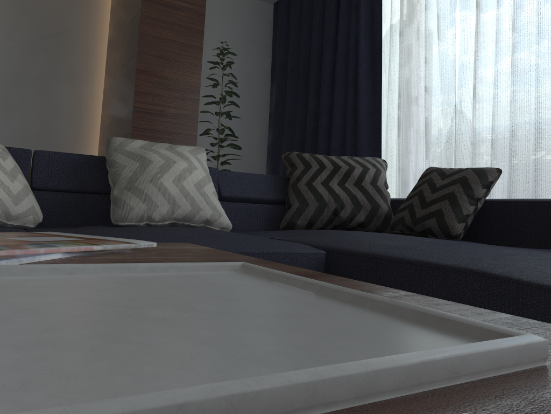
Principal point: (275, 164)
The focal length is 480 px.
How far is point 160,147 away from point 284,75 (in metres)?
2.81

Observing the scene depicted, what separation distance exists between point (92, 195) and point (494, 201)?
168cm

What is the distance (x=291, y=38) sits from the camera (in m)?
4.56

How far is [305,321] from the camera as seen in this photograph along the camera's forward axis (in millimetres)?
262

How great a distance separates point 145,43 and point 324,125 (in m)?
1.59

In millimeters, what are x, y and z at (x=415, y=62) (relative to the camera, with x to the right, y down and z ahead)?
(993, -723, 3367)

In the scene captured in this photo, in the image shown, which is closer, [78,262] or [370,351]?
[370,351]

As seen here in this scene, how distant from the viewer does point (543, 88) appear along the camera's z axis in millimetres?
2522

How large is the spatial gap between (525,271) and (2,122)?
3.83 m

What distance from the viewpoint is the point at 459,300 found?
44.1 inches

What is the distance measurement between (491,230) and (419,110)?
141 cm

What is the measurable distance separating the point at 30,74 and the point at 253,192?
251cm

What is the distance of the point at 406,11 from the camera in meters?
3.41

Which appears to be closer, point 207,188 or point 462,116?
point 207,188

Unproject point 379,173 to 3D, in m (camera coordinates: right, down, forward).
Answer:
(0.54, 0.05, 2.49)

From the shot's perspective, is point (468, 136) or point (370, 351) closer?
point (370, 351)

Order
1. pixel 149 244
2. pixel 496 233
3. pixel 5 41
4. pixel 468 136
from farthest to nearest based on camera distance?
pixel 5 41 > pixel 468 136 > pixel 496 233 > pixel 149 244

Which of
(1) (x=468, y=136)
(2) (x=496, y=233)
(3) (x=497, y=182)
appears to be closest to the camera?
(2) (x=496, y=233)

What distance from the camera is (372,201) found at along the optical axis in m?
2.36

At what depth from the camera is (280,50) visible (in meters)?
4.73

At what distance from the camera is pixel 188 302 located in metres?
0.30

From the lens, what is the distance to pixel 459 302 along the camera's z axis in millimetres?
1120

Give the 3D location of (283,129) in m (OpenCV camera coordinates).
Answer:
(0.08, -0.34, 4.64)
